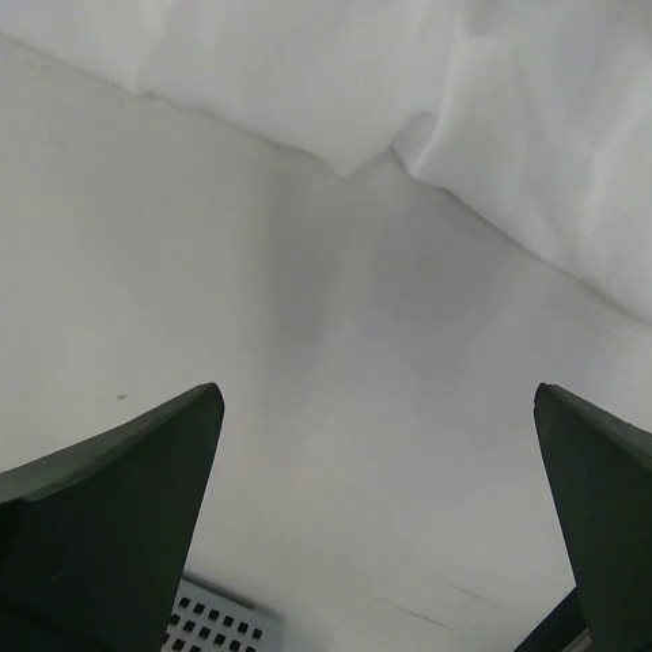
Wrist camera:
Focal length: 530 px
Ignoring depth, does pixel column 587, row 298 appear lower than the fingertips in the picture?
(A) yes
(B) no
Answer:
(B) no
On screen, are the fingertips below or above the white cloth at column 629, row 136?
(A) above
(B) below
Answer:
(B) below
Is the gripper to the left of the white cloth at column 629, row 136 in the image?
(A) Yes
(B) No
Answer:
(A) Yes
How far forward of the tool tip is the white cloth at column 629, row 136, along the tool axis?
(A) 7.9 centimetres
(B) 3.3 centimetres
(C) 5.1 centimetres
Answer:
(A) 7.9 centimetres
